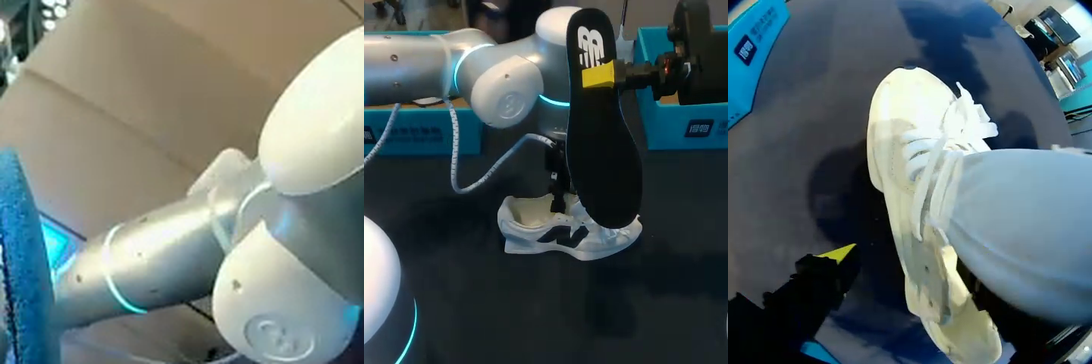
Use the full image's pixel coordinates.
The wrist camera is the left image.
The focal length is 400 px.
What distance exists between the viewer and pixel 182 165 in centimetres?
222.4

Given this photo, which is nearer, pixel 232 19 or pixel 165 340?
pixel 165 340

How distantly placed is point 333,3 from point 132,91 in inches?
51.58

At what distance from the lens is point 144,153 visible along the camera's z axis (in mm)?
2164

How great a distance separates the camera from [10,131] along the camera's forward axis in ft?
6.420

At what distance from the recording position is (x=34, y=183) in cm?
195.8

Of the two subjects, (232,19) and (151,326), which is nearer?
(151,326)

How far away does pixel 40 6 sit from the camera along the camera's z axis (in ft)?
20.185

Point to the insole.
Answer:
(23,315)

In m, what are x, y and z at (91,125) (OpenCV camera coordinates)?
(-0.467, -0.310, 2.094)

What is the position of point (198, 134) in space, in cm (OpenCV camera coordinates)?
(10.5, -26.9, 227.7)

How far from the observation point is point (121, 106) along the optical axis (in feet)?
7.081

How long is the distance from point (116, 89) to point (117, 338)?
136.7cm

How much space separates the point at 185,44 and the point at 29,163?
1.175 metres

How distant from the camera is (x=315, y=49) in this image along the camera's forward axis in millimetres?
2265

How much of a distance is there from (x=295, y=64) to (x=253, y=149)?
0.623 m

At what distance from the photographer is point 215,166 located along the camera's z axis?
2.002m
